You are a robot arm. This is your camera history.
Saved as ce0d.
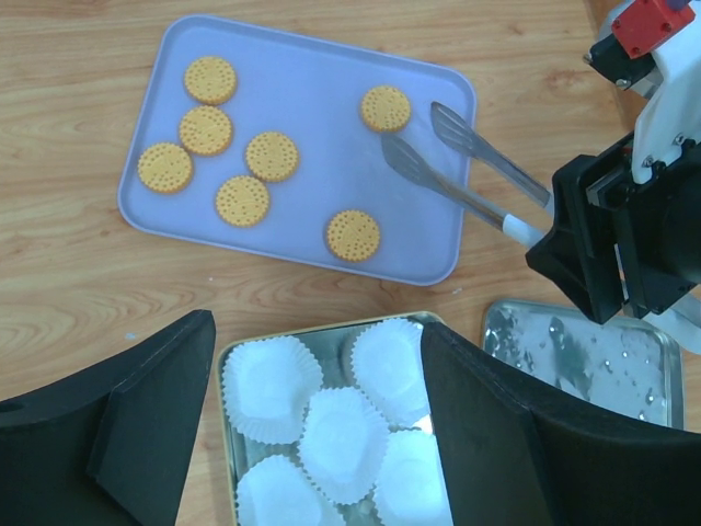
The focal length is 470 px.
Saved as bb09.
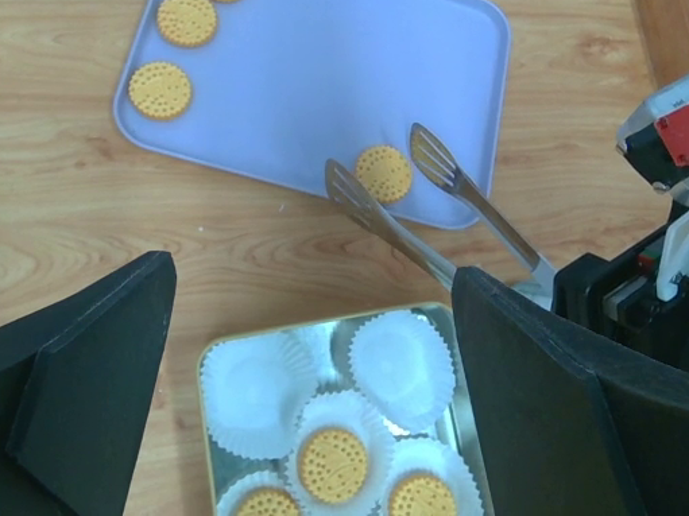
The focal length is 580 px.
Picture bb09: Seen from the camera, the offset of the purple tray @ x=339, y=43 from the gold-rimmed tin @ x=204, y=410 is 9 centimeters to the right, 27 centimeters up and 12 centimeters forward.
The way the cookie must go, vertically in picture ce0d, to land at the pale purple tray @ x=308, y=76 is up.
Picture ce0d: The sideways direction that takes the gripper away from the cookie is right.
